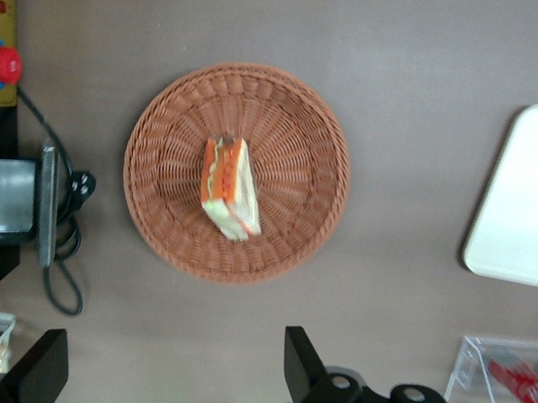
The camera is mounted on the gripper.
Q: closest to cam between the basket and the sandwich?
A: The closer one is the sandwich.
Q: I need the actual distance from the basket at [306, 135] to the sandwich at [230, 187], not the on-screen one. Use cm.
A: Roughly 16 cm.
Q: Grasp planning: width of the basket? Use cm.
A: That'd be about 30 cm.
